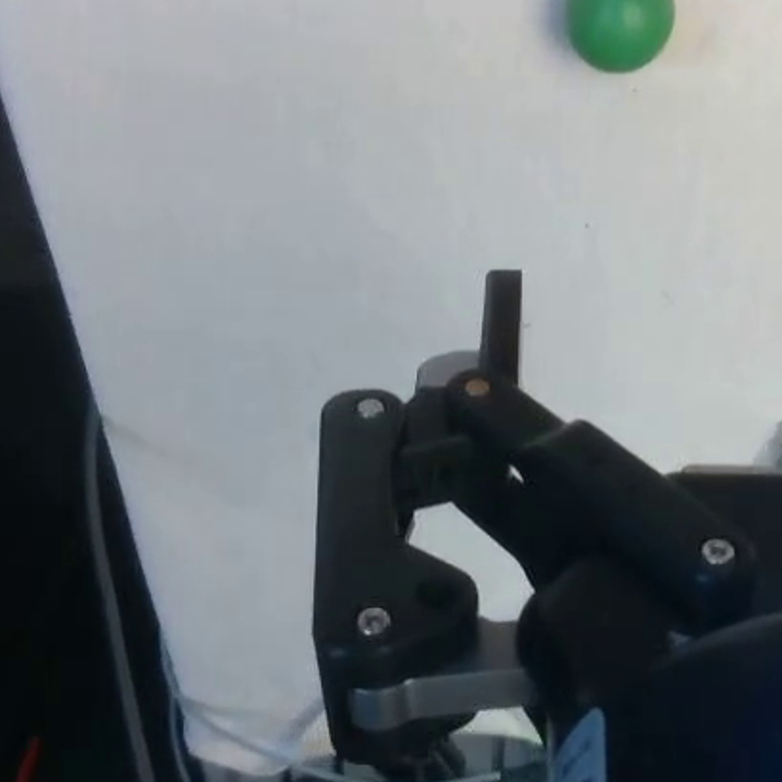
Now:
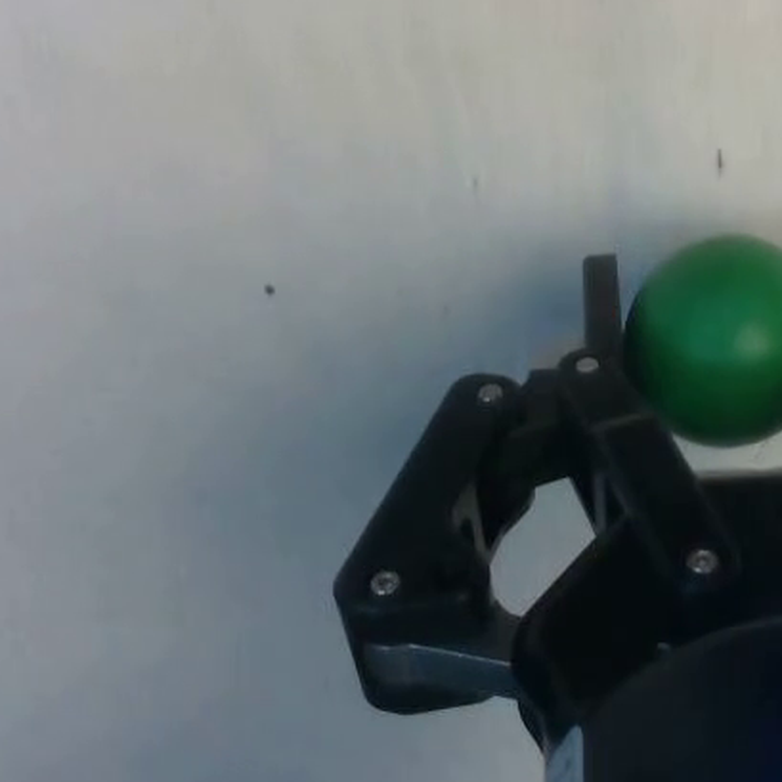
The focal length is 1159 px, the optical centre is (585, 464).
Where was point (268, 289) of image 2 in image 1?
out of view
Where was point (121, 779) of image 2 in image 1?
[234, 235]
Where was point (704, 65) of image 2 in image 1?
out of view
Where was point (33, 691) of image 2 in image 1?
[189, 151]
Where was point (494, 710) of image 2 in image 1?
[496, 225]
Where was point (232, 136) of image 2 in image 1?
out of view
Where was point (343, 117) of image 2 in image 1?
out of view
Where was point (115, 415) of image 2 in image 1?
out of view
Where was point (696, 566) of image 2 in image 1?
moved
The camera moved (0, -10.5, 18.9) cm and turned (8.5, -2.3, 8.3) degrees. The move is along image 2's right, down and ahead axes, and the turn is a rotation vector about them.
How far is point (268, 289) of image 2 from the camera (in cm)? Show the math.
Match in image 1: out of view, so can't triangulate
Depth by eye ~ 28.3 cm
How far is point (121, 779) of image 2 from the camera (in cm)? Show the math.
Match in image 1: (234, 235)
Lens distortion: small
Without the rotation = (234, 235) rotated by (-8.5, 2.3, -8.3) degrees = (273, 459)
Parallax in y = 459 - 779 = -320 px
Pixels from centre = 459 - 464 = -5 px
Depth = (focal length * move down - pixels from centre * move ahead) / parallax = (1159 * (-10.5) - (-5) * 18.9) / (-320) = (-12169.5 - (-94.5)) / (-320) = -12075 / (-320) = 37.7 cm
